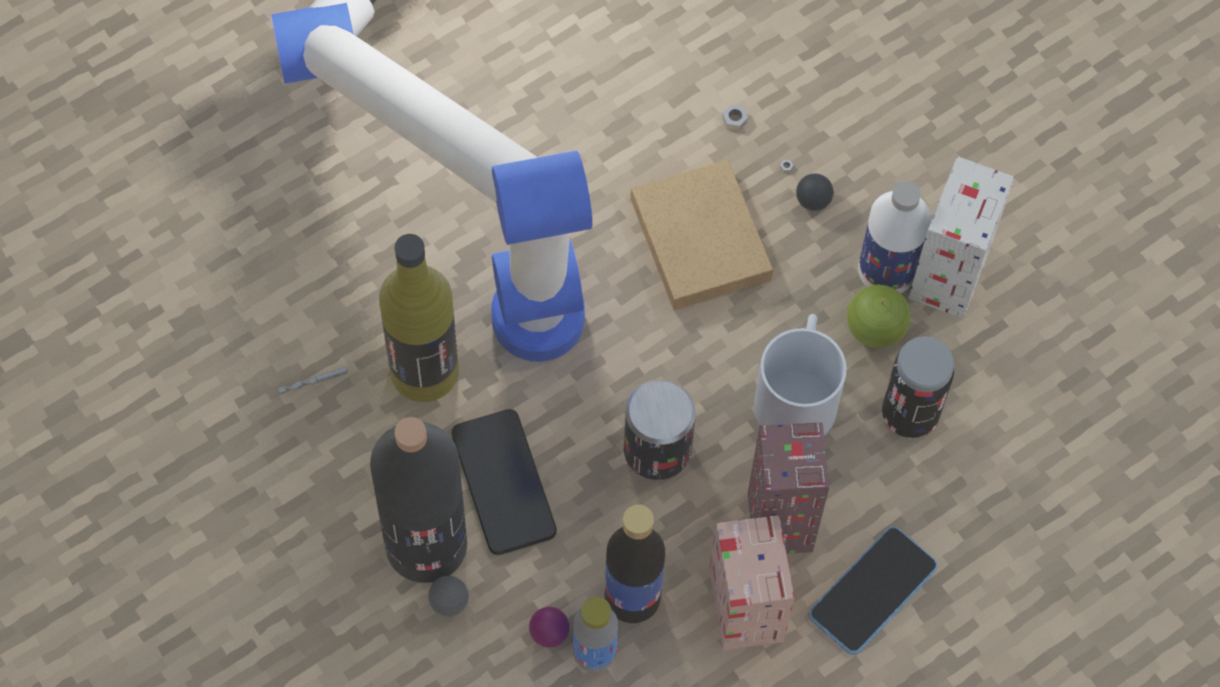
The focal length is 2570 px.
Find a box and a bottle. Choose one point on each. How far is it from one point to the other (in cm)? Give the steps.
Box: at (790, 481), depth: about 258.0 cm
Bottle: at (419, 499), depth: about 251.6 cm
Offset across the image: about 36.8 cm
Depth offset = 258.0 - 251.6 = 6.4 cm
Distance = sqrt(offset across the image^2 + depth offset^2) = sqrt(36.8^2 + 6.4^2) = 37.4 cm
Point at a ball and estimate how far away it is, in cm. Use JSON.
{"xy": [815, 192], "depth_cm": 288.7}
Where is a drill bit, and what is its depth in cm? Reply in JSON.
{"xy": [315, 379], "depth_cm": 281.9}
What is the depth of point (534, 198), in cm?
248.4
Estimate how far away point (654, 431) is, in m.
2.687
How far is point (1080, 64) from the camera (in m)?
3.009
